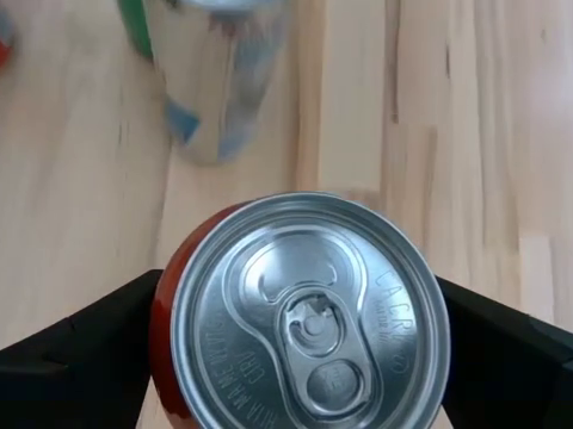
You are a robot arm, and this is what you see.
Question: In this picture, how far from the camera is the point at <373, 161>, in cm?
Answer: 25.9 cm

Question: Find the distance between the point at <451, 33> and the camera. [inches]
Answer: 11.5 in

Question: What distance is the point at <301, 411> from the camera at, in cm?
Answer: 7.0 cm

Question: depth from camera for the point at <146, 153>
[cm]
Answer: 23.0 cm

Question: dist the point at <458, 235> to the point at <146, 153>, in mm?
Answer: 206 mm

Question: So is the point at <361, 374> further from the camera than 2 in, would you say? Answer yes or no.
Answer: Yes

